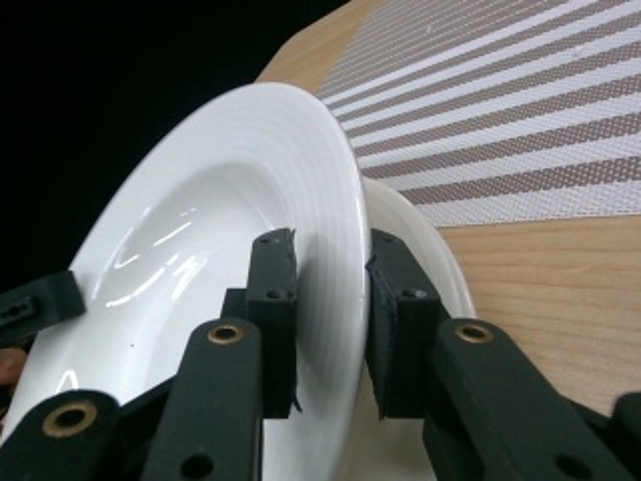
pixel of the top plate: (217, 201)
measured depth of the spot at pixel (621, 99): 0.17 m
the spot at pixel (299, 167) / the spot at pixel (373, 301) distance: 0.06 m
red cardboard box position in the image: red cardboard box not visible
